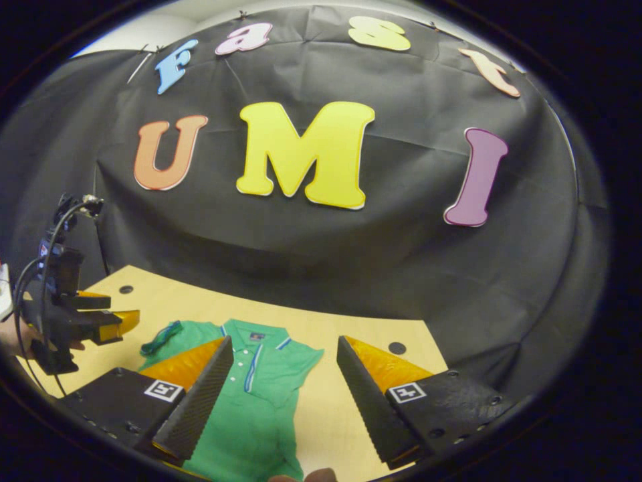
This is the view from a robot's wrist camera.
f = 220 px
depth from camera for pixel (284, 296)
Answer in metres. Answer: 0.64
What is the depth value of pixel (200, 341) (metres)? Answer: 0.38
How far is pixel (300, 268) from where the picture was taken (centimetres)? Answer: 60
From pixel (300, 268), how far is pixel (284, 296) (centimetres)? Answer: 13
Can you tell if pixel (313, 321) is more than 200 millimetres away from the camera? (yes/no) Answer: Yes.
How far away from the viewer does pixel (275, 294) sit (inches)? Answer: 25
